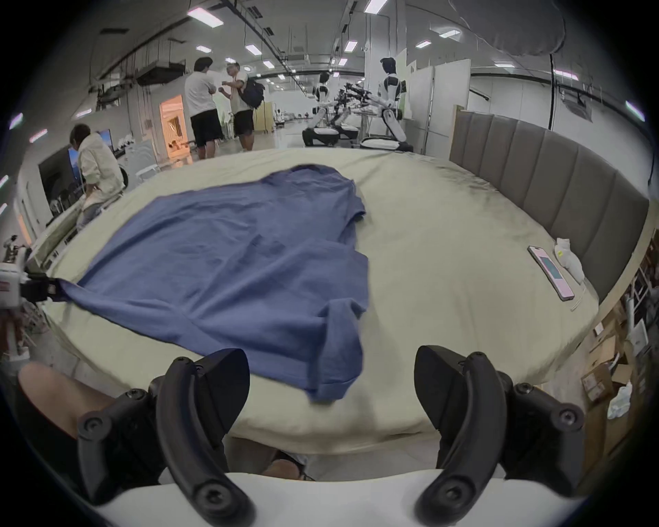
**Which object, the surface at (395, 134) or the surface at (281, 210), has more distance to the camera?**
The farther one is the surface at (395, 134).

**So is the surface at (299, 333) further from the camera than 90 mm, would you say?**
yep

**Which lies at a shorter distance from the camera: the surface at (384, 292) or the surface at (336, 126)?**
The surface at (384, 292) is nearer.

